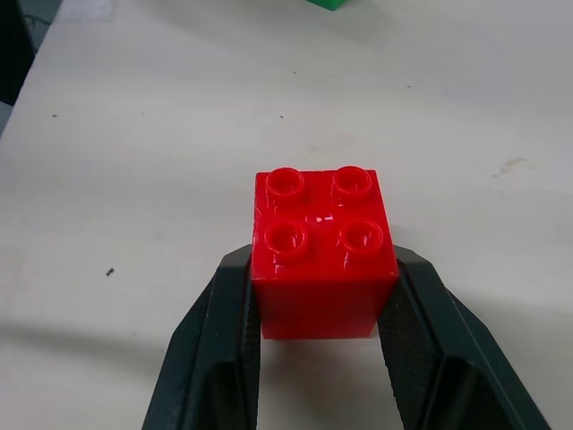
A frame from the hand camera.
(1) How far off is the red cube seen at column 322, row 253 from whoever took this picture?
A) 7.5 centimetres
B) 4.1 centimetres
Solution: A
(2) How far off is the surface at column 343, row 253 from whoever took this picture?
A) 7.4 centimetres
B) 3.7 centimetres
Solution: A
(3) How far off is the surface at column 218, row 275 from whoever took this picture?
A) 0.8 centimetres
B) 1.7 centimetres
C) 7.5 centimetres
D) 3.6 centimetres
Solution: C
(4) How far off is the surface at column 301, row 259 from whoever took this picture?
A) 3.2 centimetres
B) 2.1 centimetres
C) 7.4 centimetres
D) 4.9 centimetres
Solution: C
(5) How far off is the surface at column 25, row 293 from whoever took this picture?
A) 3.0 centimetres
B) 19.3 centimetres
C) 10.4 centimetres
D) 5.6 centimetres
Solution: C
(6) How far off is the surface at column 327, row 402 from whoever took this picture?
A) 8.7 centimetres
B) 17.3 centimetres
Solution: A
